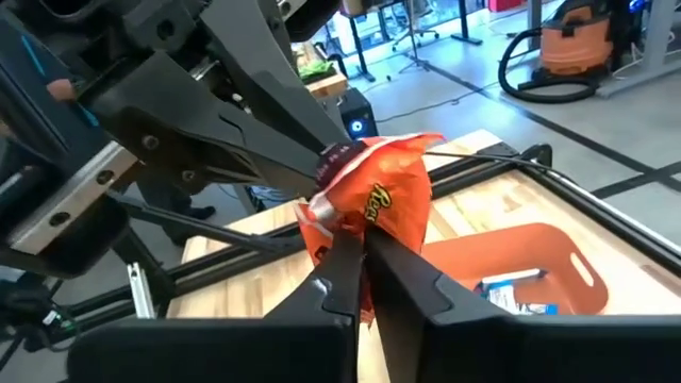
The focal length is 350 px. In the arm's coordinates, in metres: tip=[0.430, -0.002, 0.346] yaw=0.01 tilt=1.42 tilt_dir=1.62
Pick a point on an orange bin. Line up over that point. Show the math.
Orange bin: at (474, 256)
Going straight down, the gripper lands at: (372, 248)
Offset right in the image ≈ 0.095 m
Offset up in the image ≈ 0.285 m, ignoring height (the point only appears below the landing spot because of the viewpoint)
Image right, in the arm's axes = (cos(yaw), sin(yaw)) = (cos(0.01), sin(0.01)) = (1.000, 0.010)
Image up, in the arm's axes = (-sin(yaw), cos(yaw)) = (-0.010, 1.000)
Move = offset right × image right + offset up × image up = 0.095 × (1.000, 0.010) + 0.285 × (-0.010, 1.000) = (0.092, 0.286) m
Goal = tip + move = (0.430, -0.002) + (0.092, 0.286) = (0.522, 0.284) m
Distance to move = √(0.092² + 0.286²) = 0.300 m
Already lined up (within 0.02 m)? 0.300 ≥ 0.02, so no
